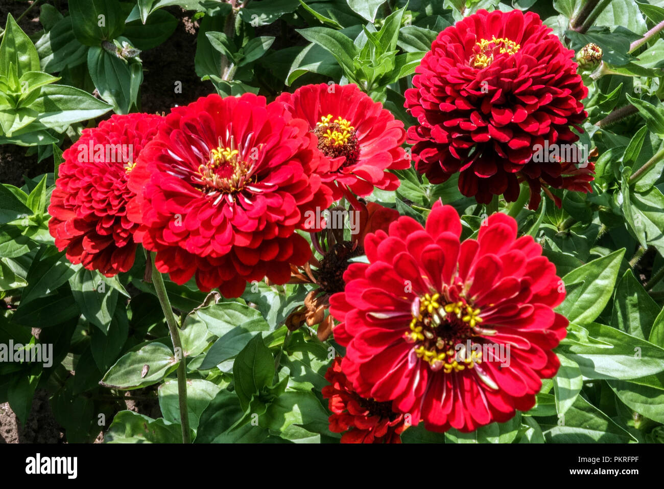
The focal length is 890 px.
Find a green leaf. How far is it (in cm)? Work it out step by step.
Pixel: (584, 426)
Endpoints: (540, 424), (631, 436)
Apparent span = √((631 − 540)² + (436 − 424)²) = 92 px
Physical span ≈ 4.2 cm
Distance from the camera = focal length × physical span ÷ apparent span = 890 × 4.2 ÷ 92 = 40.6 cm
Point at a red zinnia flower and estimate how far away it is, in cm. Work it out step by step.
Pixel: (449, 320)
Endpoints: (330, 311), (565, 329)
Apparent span = √((565 − 330)² + (329 − 311)²) = 236 px
Physical span ≈ 8.8 cm
Distance from the camera = focal length × physical span ÷ apparent span = 890 × 8.8 ÷ 236 = 33.2 cm
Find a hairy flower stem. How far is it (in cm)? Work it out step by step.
Pixel: (176, 349)
Endpoints: (154, 252), (190, 442)
Apparent span = √((190 − 154)² + (442 − 252)²) = 193 px
Physical span ≈ 9.3 cm
Distance from the camera = focal length × physical span ÷ apparent span = 890 × 9.3 ÷ 193 = 42.9 cm
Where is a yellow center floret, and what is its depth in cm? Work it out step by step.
Pixel: (444, 332)
Endpoints: (424, 294), (463, 369)
Apparent span = √((463 − 424)² + (369 − 294)²) = 85 px
Physical span ≈ 3.1 cm
Distance from the camera = focal length × physical span ÷ apparent span = 890 × 3.1 ÷ 85 = 32.5 cm
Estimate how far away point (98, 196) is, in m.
0.39
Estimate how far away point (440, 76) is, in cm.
39.7
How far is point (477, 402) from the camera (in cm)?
32.8
